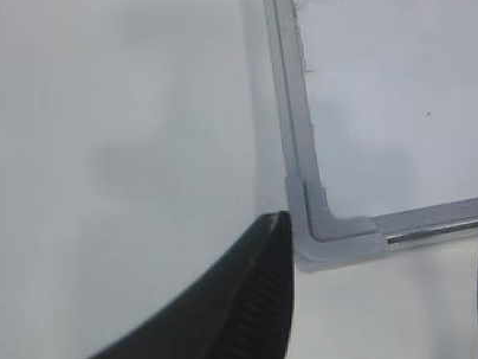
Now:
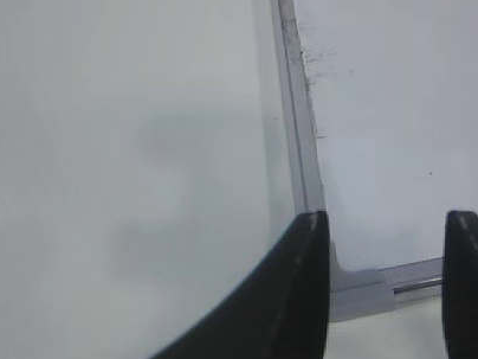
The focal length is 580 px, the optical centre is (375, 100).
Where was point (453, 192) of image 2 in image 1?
[451, 135]
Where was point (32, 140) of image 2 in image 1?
out of view
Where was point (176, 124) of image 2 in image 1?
[150, 51]
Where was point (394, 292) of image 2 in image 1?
[388, 242]
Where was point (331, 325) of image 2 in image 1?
[322, 273]
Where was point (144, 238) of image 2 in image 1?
[120, 177]
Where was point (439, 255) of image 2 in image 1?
[435, 202]
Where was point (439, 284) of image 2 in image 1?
[434, 234]
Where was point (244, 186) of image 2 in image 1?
[226, 122]
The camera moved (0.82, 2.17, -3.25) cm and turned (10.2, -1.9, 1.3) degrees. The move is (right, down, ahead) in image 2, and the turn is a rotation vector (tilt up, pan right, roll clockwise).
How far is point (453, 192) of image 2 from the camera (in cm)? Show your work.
Same point in image 1: (451, 135)
Lens distortion: small
With the camera's turn undone = (451, 135) rotated by (-10.2, 1.9, -1.3) degrees = (475, 239)
Shift in y = 239 - 192 = 47 px
Pixels from centre = 239 - 100 = 139 px
Depth = (focal length * move down - pixels from centre * move ahead) / shift = (580 * 2.17 - 139 * (-3.25)) / 47 = (1258.6 - (-451.75)) / 47 = 1710.35 / 47 = 36.4 cm
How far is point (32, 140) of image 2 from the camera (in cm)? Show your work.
Same point in image 1: out of view, so can't triangulate
Estimated depth: about 40.5 cm
